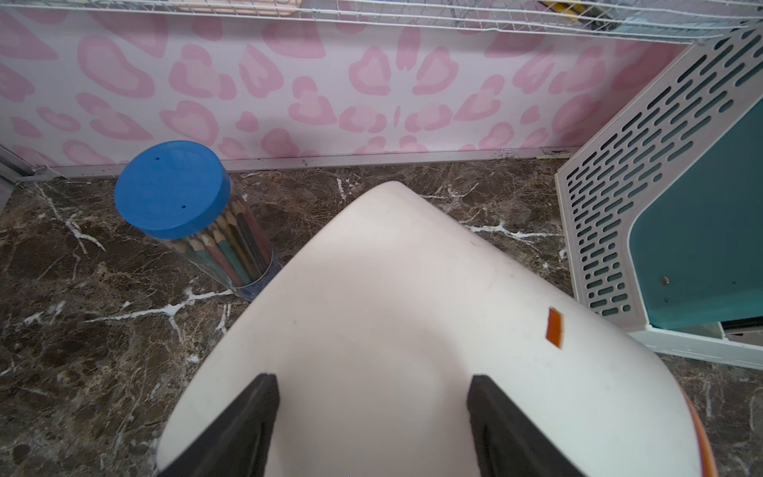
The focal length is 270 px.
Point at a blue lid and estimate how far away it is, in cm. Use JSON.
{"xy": [173, 184], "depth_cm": 17.4}
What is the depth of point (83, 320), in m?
0.326
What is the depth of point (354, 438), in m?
0.087
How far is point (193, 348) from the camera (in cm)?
32.1
